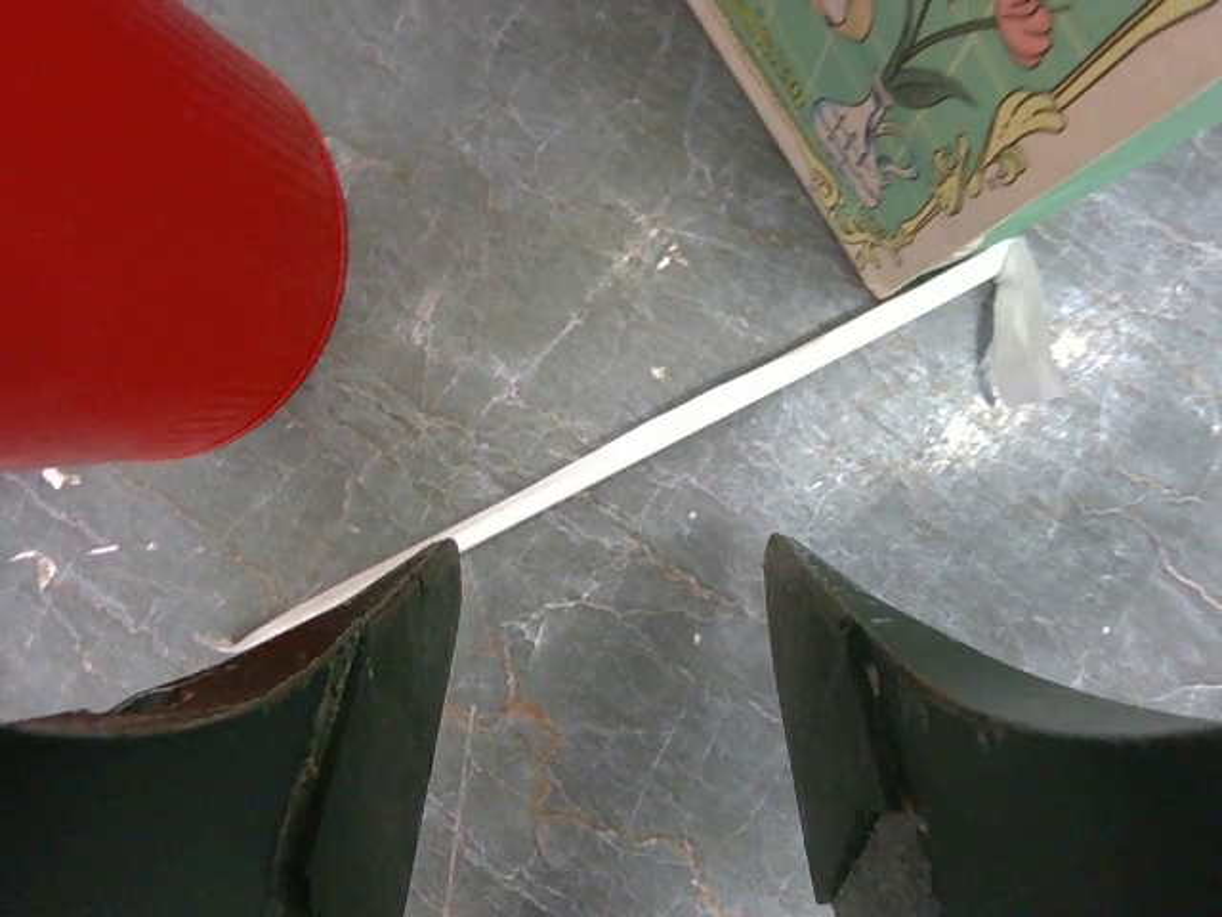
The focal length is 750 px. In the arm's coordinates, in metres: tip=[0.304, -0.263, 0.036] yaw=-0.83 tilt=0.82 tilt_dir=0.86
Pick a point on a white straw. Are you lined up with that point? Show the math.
White straw: at (753, 386)
Going straight down, the gripper lands at: (630, 532)
Error right in the picture ≈ 0.028 m
Error up in the picture ≈ 0.034 m
Picture right, in the arm's axes = (cos(yaw), sin(yaw)) = (cos(-0.83), sin(-0.83)) = (0.675, -0.738)
Picture up, in the arm's axes = (-sin(yaw), cos(yaw)) = (0.738, 0.675)
Move = error right · picture right + error up · picture up = 0.028 · (0.675, -0.738) + 0.034 · (0.738, 0.675) = (0.044, 0.002) m
Target = tip + move = (0.304, -0.263) + (0.044, 0.002) = (0.348, -0.261) m
Distance to move = √(0.044² + 0.002²) = 0.044 m
Lined up (within 0.02 m)? 0.044 ≥ 0.02, so no
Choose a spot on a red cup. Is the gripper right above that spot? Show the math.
Red cup: at (176, 230)
Going straight down, the gripper lands at: (630, 532)
Error right in the picture ≈ -0.067 m
Error up in the picture ≈ 0.059 m
Picture right, in the arm's axes = (cos(yaw), sin(yaw)) = (cos(-0.83), sin(-0.83)) = (0.675, -0.738)
Picture up, in the arm's axes = (-sin(yaw), cos(yaw)) = (0.738, 0.675)
Move = error right · picture right + error up · picture up = -0.067 · (0.675, -0.738) + 0.059 · (0.738, 0.675) = (-0.002, 0.089) m
Target = tip + move = (0.304, -0.263) + (-0.002, 0.089) = (0.302, -0.174) m
Distance to move = √((-0.002)² + 0.089²) = 0.089 m
Lined up (within 0.02 m)? 0.089 ≥ 0.02, so no
